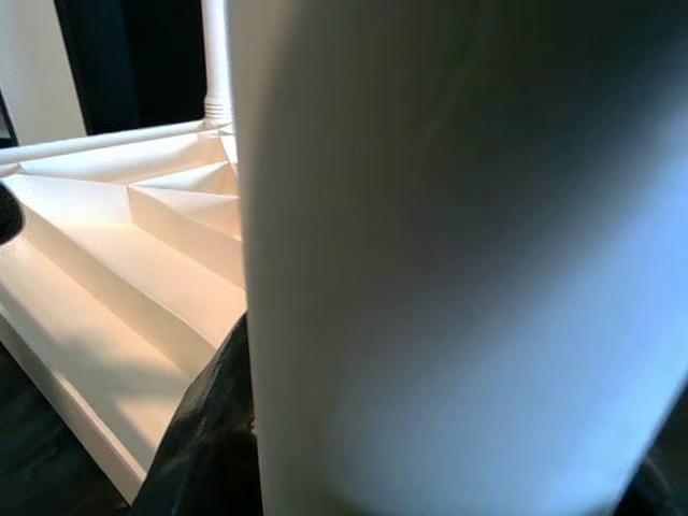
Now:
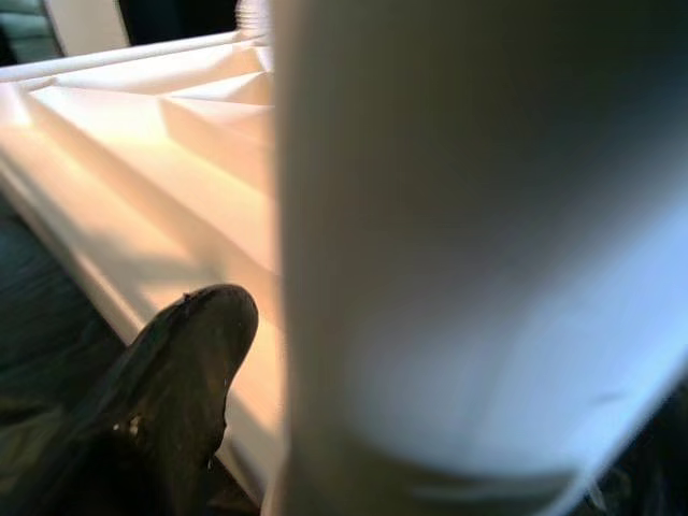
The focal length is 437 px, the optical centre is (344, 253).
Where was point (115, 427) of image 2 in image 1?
out of view
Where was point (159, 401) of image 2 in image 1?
on the gripper
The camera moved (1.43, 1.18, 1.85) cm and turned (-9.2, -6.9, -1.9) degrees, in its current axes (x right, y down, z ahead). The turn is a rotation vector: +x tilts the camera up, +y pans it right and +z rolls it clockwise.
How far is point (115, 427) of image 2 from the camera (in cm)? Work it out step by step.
Match in image 1: out of view, so can't triangulate
Estimated depth ≈ 5.5 cm
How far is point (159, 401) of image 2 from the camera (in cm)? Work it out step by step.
Match in image 1: it moves with the camera, so can't triangulate
Estimated depth ≈ 6.1 cm
